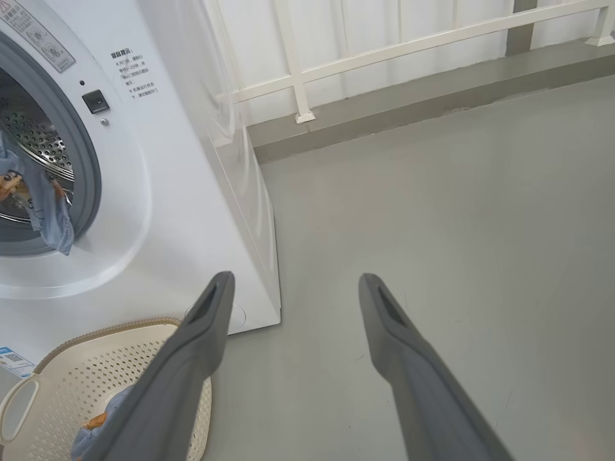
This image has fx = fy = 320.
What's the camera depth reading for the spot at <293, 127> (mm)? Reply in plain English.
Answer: Depth: 1094mm.
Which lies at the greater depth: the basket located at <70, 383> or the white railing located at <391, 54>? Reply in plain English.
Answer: I think the white railing.
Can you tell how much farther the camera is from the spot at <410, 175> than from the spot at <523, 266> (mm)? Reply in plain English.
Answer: 294mm more distance.
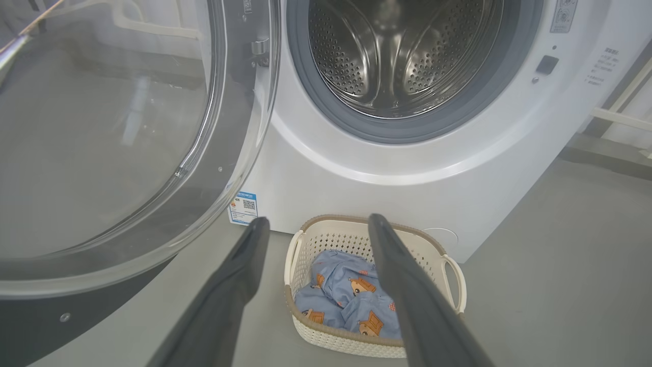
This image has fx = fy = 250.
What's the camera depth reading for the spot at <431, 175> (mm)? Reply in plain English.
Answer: Depth: 440mm.
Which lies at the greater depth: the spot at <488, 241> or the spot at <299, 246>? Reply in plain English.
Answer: I think the spot at <488, 241>.
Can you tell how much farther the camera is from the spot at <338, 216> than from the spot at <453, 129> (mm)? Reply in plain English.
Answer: 98mm more distance.
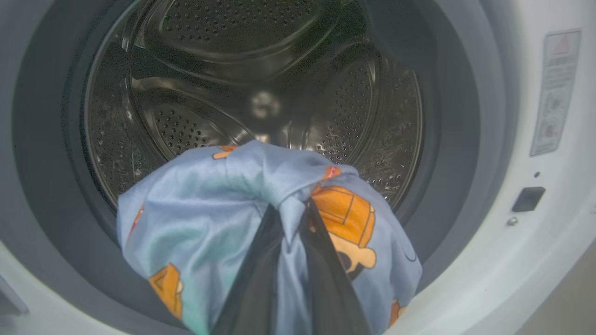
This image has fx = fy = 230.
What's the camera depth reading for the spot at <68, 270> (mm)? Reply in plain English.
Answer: Depth: 151mm.
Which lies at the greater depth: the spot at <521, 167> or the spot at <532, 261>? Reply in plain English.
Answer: I think the spot at <532, 261>.
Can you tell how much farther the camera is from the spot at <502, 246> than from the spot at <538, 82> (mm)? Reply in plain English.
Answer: 62mm more distance.
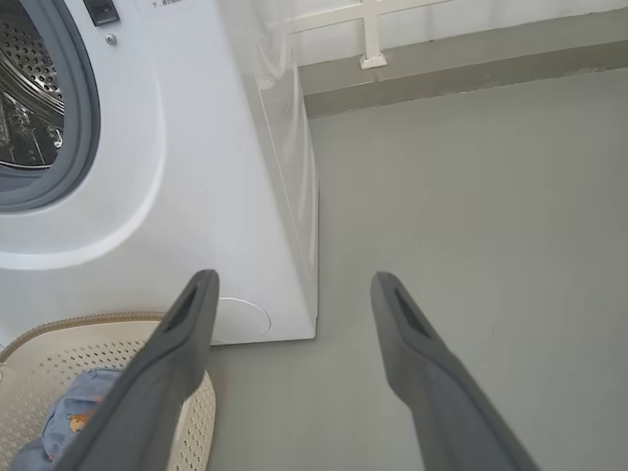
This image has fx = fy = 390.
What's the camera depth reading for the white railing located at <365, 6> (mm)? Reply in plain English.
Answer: Depth: 924mm.
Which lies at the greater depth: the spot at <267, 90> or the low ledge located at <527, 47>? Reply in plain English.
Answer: I think the low ledge located at <527, 47>.
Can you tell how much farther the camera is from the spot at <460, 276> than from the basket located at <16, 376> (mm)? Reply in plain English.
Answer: 125mm more distance.
